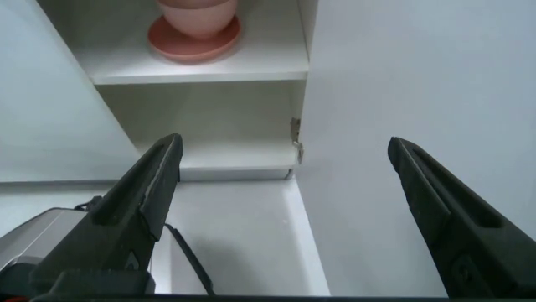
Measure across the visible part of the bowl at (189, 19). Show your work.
Real size: about 11.6 cm
Edge pixels: (166, 19), (231, 19)
Size in pixels = 231 - 166 = 65 px
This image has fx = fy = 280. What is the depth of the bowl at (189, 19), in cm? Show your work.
Depth = focal length * real size / size in pixels = 280 * 11.6 / 65 = 50.0 cm
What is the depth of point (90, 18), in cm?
56.4
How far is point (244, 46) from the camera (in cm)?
52.7
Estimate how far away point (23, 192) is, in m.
0.796
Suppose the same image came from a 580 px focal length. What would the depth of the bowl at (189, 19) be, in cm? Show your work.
Depth = focal length * real size / size in pixels = 580 * 11.6 / 65 = 103.5 cm
